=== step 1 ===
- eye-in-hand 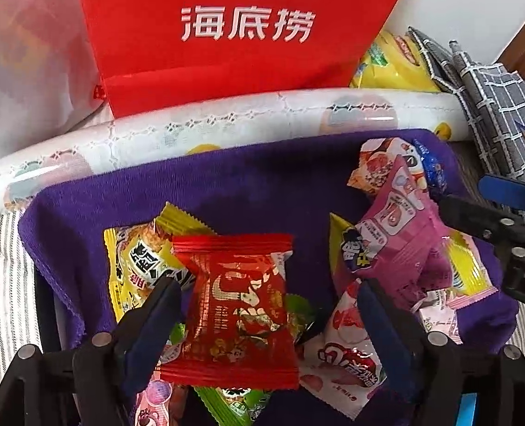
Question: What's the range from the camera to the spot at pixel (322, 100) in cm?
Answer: 20.7 cm or so.

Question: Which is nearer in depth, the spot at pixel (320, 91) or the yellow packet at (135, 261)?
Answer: The yellow packet at (135, 261), it seems.

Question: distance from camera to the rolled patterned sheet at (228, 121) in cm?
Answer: The depth is 18.5 cm.

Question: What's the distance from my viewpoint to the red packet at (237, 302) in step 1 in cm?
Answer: Looks like 10.5 cm.

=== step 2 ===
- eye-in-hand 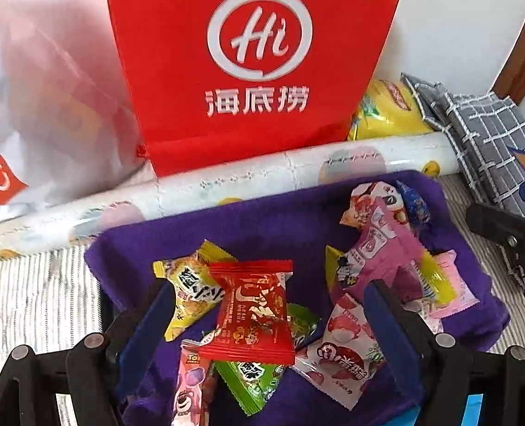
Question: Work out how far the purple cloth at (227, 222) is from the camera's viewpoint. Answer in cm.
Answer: Its depth is about 24.9 cm.

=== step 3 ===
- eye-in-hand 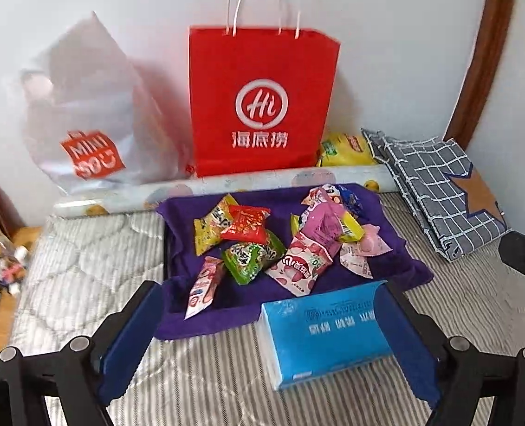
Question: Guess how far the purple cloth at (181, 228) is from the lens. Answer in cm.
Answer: Maybe 41.3 cm.

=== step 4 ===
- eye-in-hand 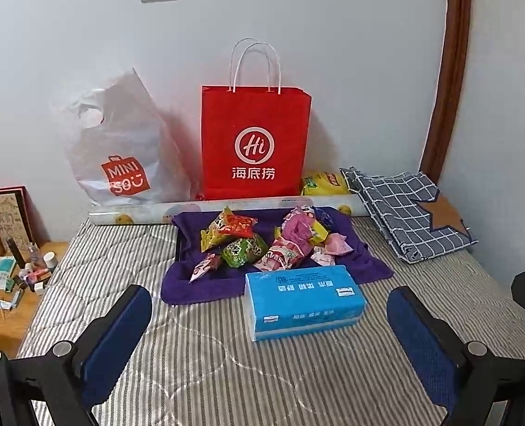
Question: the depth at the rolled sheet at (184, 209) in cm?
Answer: 58.1 cm.

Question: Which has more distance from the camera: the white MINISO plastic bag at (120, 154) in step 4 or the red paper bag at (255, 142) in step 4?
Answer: It's the red paper bag.

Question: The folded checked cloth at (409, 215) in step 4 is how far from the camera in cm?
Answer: The folded checked cloth at (409, 215) in step 4 sits about 62.6 cm away.

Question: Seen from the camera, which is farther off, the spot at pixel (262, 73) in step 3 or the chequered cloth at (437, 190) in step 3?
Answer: It's the chequered cloth at (437, 190) in step 3.

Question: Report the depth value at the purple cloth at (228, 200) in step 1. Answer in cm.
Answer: Looks like 19.4 cm.

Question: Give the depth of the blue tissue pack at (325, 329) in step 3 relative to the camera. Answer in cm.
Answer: The blue tissue pack at (325, 329) in step 3 sits about 26.4 cm away.

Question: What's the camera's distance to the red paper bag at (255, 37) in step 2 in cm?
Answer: The red paper bag at (255, 37) in step 2 sits about 19.2 cm away.

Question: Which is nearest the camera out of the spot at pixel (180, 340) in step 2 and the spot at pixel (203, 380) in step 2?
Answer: The nearer one is the spot at pixel (203, 380) in step 2.

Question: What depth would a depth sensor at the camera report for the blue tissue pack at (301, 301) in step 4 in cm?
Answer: It's about 35.7 cm away.

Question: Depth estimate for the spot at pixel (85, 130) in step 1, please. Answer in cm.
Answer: Depth: 16.3 cm.

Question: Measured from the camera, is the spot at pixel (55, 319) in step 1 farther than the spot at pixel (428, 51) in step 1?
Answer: no

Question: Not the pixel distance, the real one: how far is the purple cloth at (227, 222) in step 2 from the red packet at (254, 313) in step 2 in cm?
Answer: roughly 10.6 cm

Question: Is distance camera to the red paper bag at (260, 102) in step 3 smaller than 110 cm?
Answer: yes

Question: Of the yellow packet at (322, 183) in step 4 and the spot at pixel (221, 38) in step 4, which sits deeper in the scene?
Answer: the yellow packet at (322, 183) in step 4

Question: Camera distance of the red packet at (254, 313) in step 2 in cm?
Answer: The depth is 15.9 cm.

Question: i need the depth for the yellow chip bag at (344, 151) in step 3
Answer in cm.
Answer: Estimated at 55.8 cm.

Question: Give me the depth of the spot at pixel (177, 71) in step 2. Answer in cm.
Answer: Approximately 20.3 cm.

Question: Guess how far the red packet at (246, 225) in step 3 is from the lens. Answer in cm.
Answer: 34.9 cm from the camera.

